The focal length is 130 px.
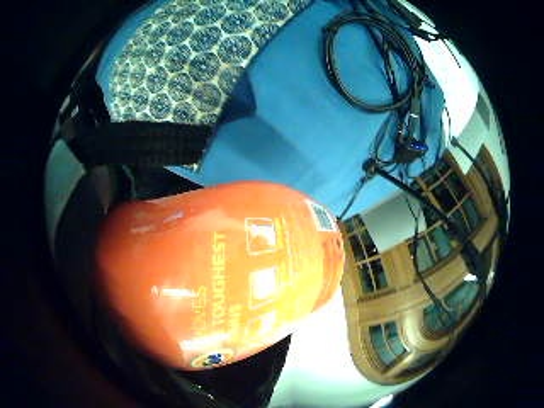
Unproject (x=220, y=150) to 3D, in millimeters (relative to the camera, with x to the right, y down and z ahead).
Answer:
(-89, -73, 187)

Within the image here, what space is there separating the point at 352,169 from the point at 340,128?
0.101 meters

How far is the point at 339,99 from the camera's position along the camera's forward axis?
0.442ft

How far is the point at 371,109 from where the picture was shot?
13.0 centimetres

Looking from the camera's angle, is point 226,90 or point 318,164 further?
point 318,164

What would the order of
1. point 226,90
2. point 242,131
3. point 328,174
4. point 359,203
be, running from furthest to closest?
point 359,203, point 328,174, point 242,131, point 226,90

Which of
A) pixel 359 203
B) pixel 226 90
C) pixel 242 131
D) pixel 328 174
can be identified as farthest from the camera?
pixel 359 203

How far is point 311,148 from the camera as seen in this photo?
19.6 centimetres

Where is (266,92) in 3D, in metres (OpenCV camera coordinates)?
(-0.012, -0.129, 0.131)

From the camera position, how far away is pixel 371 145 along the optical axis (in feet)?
0.617

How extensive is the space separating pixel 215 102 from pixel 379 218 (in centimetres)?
109.6

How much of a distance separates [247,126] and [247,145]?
30 millimetres

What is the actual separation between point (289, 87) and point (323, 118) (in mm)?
63

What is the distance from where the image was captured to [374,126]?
0.520 feet

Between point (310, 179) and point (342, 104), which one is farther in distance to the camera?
point (310, 179)

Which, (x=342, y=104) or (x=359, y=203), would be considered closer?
(x=342, y=104)

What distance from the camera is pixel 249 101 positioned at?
0.137 m

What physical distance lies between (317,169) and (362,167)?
10.5cm

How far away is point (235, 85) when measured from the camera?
0.397ft

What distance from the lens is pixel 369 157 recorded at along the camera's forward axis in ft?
0.695

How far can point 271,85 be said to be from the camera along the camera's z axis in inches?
4.92

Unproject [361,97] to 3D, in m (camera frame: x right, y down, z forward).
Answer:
(0.118, -0.137, 0.126)

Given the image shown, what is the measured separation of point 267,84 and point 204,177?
19.3 centimetres
